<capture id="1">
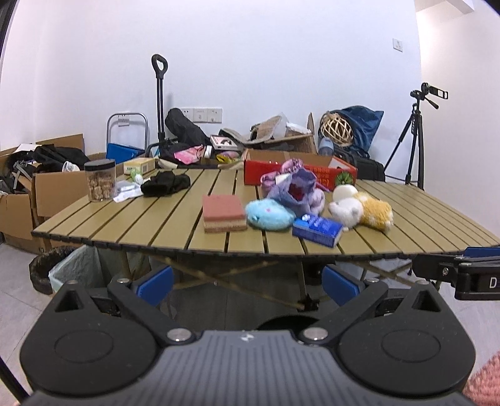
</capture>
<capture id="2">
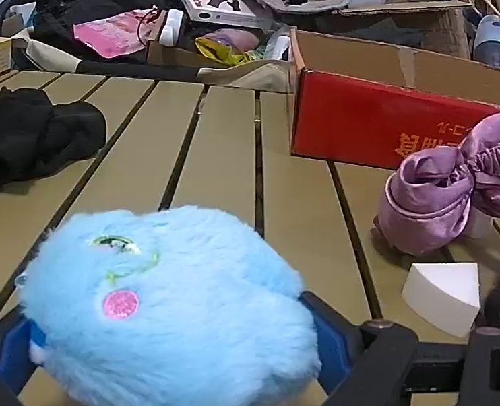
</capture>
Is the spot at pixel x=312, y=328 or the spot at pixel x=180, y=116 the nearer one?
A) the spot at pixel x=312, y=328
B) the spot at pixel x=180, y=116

A

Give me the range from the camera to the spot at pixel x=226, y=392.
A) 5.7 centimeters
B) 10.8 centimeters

B

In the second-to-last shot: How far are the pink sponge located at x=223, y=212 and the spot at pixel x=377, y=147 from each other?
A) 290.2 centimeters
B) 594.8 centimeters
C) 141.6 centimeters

C

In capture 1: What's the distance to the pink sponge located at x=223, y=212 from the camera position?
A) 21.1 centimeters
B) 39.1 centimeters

B

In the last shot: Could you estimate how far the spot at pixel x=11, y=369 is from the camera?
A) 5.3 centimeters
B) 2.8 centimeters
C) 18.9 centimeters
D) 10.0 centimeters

D

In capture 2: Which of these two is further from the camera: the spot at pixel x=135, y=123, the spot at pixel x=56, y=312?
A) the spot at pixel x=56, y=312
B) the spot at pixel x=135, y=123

B

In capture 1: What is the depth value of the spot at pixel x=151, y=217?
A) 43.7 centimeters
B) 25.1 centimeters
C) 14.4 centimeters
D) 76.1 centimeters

A

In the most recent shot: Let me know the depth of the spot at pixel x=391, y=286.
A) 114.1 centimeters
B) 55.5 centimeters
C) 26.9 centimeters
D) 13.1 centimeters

C

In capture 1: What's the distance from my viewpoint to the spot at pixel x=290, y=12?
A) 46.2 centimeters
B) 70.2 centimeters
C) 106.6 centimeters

C

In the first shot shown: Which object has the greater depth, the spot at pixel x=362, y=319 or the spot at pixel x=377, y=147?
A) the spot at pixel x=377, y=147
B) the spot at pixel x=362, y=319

A

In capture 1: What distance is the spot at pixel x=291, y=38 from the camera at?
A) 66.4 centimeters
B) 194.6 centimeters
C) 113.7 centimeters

C

